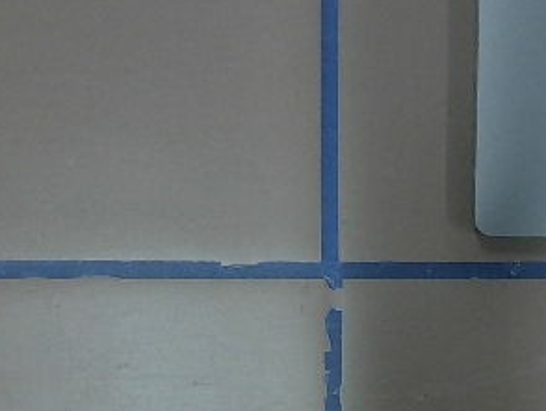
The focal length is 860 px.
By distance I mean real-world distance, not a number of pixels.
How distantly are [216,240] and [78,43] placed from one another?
0.429 ft

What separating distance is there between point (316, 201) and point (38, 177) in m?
0.155

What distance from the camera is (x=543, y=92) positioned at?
47.3cm

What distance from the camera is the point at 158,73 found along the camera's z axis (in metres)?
0.496

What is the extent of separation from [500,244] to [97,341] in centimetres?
23.6

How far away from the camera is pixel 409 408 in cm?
48.4

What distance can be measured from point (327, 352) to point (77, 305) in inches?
5.66

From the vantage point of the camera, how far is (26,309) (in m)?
0.500

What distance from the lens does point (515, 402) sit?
1.573 ft

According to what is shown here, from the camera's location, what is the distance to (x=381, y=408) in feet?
1.591

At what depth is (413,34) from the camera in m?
0.486

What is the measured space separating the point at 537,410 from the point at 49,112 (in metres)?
0.323

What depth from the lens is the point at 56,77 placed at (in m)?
0.500

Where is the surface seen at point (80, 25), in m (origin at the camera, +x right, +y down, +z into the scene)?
(-0.104, -0.098, 0.500)

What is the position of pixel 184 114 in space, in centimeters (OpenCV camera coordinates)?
(-4.8, -5.0, 49.5)

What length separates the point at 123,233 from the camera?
497mm

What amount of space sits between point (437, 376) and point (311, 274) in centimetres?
9.4

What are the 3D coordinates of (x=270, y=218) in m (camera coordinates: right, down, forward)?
(-0.001, 0.008, 0.491)
